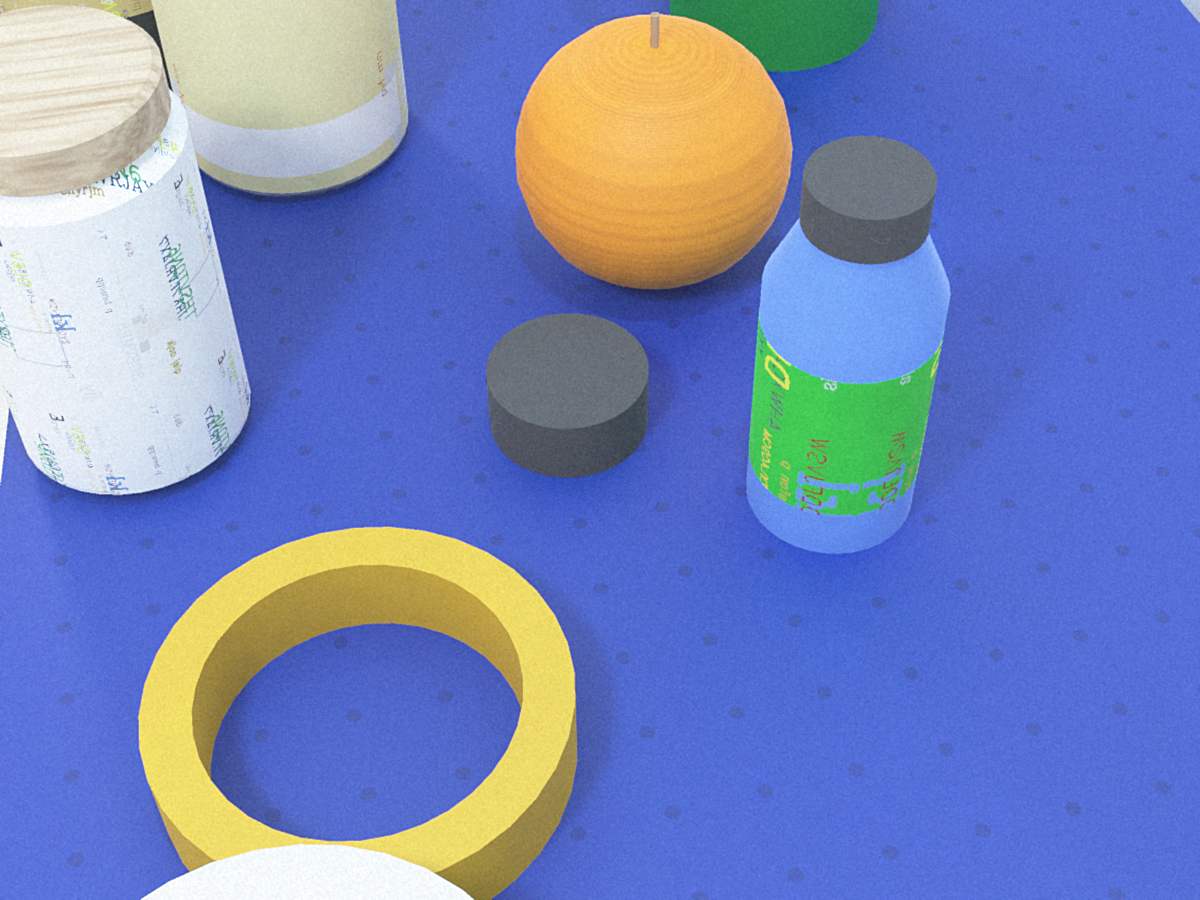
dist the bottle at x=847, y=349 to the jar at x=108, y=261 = 0.174 m
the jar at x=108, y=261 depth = 0.404 m
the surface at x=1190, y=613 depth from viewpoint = 0.437 m
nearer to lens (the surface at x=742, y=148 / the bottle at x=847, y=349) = The bottle at x=847, y=349
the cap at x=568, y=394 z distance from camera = 0.463 m
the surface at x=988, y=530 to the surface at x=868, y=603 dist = 0.042 m
